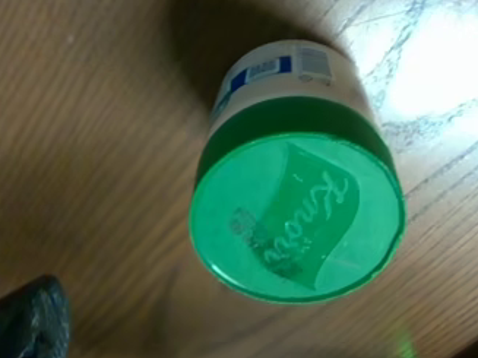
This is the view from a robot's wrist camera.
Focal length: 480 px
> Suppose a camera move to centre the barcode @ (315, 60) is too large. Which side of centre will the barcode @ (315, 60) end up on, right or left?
Left
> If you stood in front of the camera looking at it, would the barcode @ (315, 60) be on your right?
No
